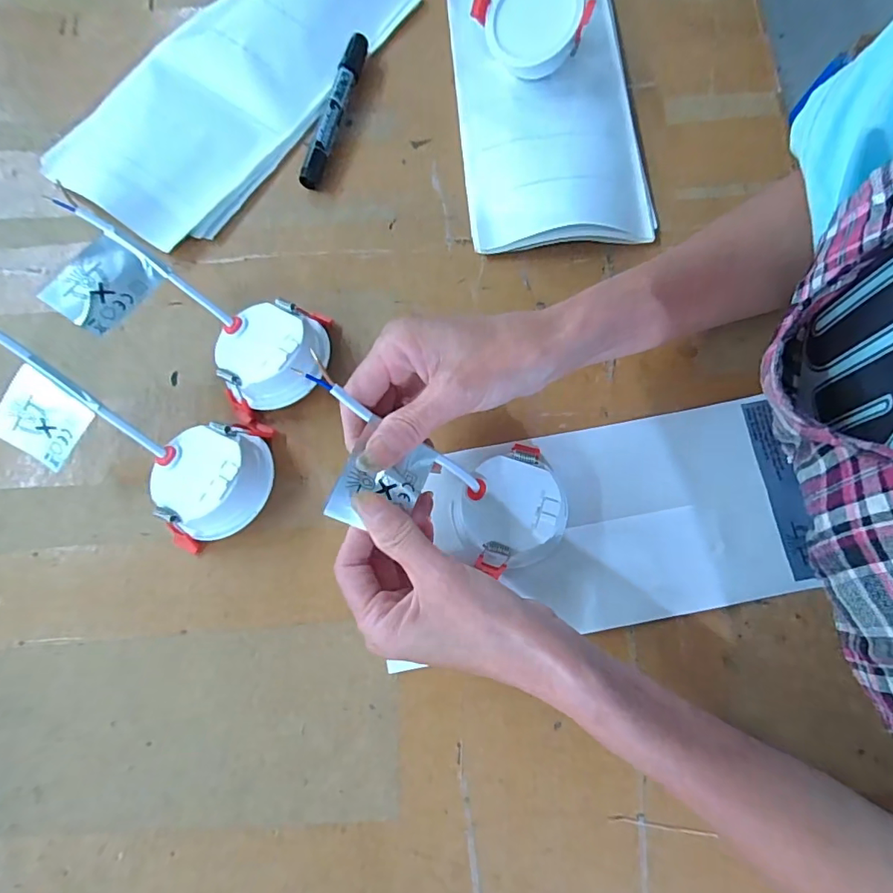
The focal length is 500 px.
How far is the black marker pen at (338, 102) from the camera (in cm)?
38.4
